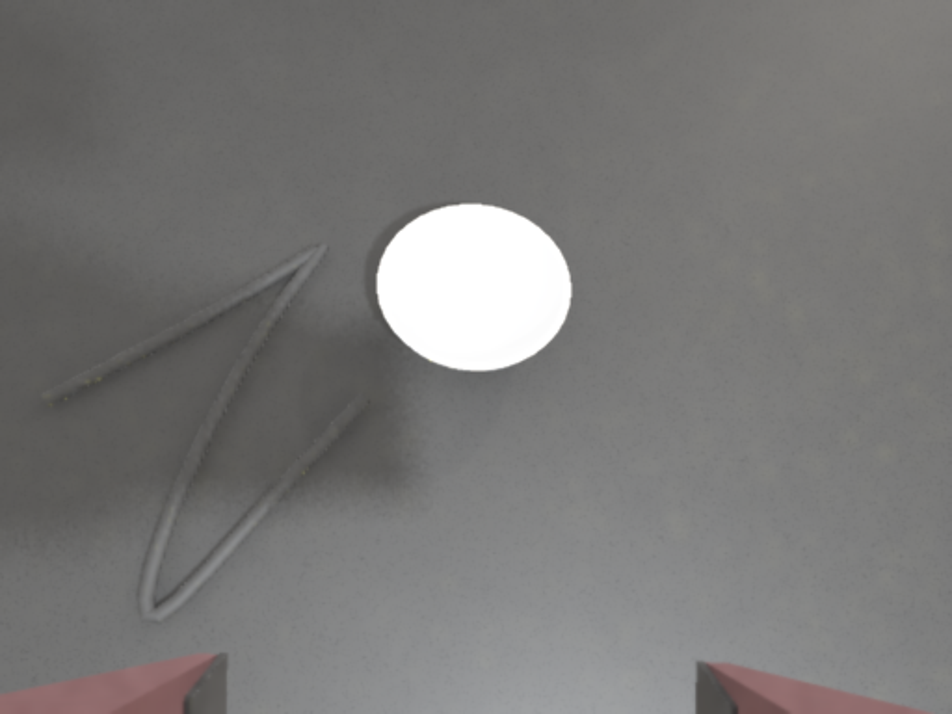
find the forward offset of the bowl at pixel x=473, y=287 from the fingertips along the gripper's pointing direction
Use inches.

11.0 in.

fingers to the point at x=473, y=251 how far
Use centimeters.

30.1 cm.

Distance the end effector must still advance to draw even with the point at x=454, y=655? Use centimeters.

20.2 cm.

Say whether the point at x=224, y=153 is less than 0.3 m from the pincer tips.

No.

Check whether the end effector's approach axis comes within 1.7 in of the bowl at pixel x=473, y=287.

No.

